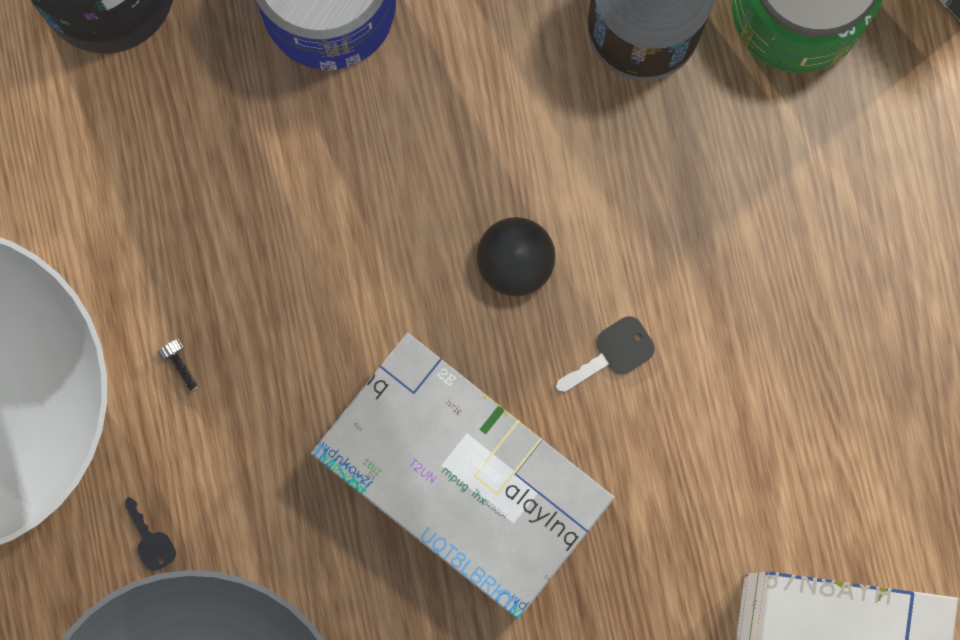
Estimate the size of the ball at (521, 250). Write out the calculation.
Physical size: about 4.2 cm
Endpoints: (488, 284), (543, 229)
Apparent size = sqrt((543 - 488)^2 + (284 - 229)^2) = 78 px
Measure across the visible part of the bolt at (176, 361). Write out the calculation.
Physical size: about 2.9 cm
Endpoints: (167, 344), (191, 391)
Apparent size = sqrt((191 - 167)^2 + (391 - 344)^2) = 53 px
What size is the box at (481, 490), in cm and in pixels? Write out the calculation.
Physical size: about 13.8 cm
Endpoints: (359, 393), (566, 558)
Apparent size = sqrt((566 - 359)^2 + (558 - 393)^2) = 265 px
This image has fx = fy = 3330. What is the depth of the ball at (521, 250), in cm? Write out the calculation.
Distance = focal length * physical size / apparent size = 3330 * 4.2 / 78 = 179.3 cm
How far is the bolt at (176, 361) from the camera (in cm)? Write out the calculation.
Distance = focal length * physical size / apparent size = 3330 * 2.9 / 53 = 182.2 cm
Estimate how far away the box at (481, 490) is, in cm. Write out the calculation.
Distance = focal length * physical size / apparent size = 3330 * 13.8 / 265 = 173.4 cm
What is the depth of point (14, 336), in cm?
180.9
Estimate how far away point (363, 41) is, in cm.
176.8
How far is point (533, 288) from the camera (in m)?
1.79
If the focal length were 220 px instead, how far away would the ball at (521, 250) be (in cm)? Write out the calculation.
Distance = focal length * physical size / apparent size = 220 * 4.2 / 78 = 11.8 cm
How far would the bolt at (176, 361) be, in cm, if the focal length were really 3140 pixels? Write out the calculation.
Distance = focal length * physical size / apparent size = 3140 * 2.9 / 53 = 171.8 cm
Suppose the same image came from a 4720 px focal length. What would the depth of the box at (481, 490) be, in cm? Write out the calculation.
Distance = focal length * physical size / apparent size = 4720 * 13.8 / 265 = 245.8 cm
